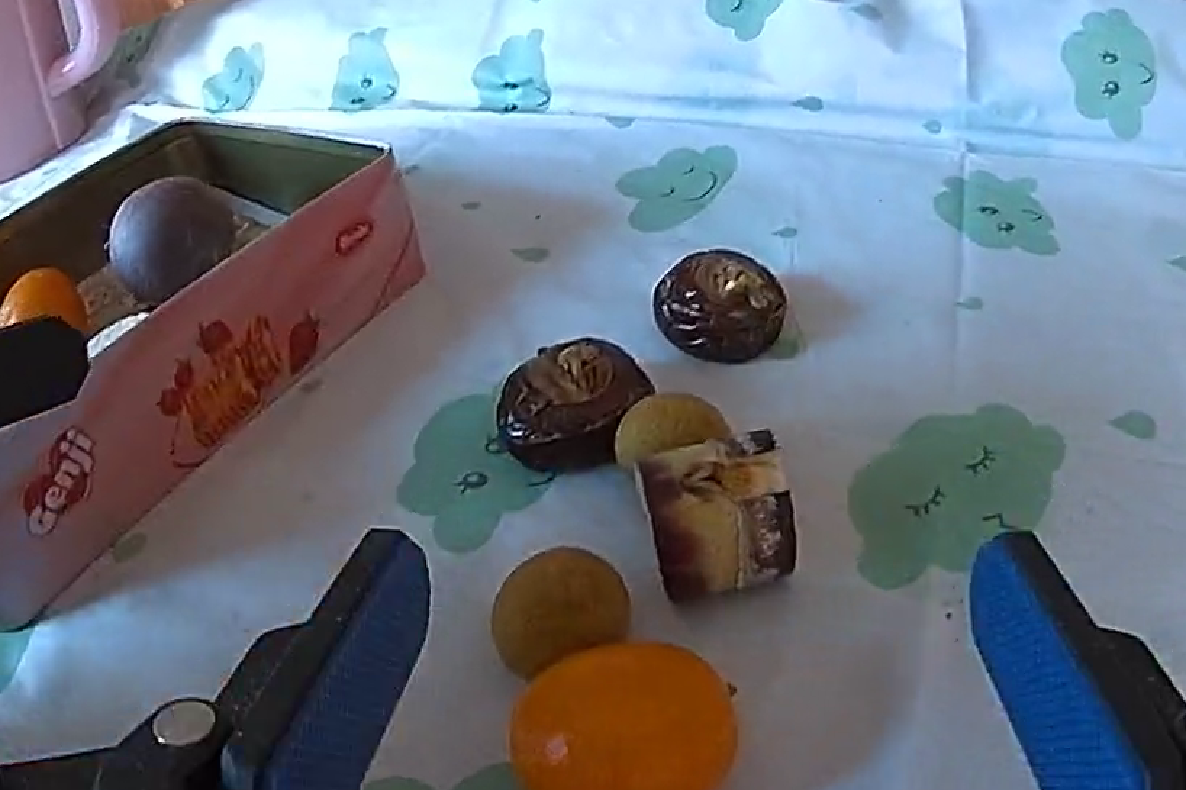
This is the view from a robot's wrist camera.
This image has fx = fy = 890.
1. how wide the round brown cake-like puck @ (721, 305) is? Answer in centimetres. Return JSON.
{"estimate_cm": 3.8}
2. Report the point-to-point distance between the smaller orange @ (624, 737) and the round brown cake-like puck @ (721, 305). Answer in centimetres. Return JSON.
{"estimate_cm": 13.9}
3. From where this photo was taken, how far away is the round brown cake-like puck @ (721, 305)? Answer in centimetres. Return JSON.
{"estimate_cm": 25.0}
